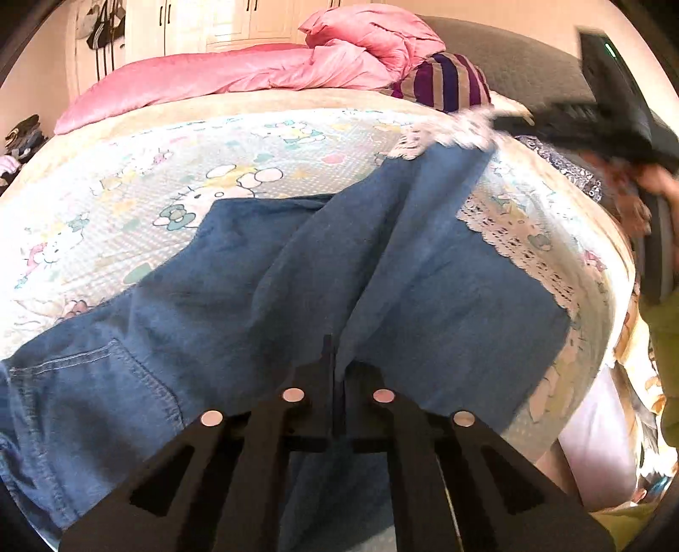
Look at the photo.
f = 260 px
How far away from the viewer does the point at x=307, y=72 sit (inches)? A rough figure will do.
around 23 in
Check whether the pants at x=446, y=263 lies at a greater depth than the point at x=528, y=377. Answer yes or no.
yes
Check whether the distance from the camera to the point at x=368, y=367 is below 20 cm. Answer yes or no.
yes
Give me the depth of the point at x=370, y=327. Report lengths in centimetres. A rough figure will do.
around 13 cm
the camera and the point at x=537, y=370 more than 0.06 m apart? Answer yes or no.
yes
